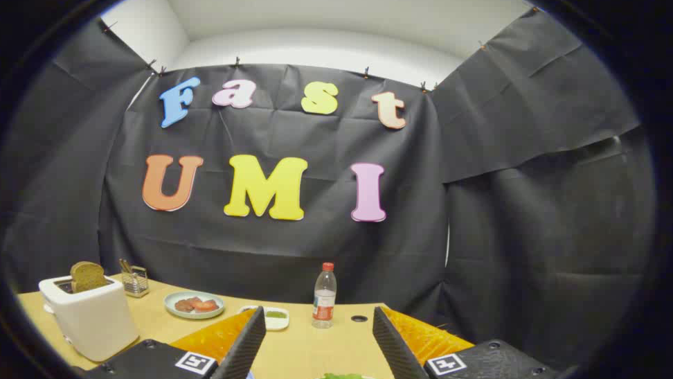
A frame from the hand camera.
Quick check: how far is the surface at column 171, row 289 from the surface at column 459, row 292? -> Around 1243 mm, point to point.
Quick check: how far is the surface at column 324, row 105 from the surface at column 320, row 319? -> Looks like 1080 mm.
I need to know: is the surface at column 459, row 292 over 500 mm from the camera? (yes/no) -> yes
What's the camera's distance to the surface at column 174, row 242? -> 781 mm or so.
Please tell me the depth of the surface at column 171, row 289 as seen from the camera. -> Close to 608 mm.
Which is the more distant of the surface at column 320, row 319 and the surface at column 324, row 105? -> It would be the surface at column 324, row 105.
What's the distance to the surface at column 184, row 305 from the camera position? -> It's about 485 mm away.
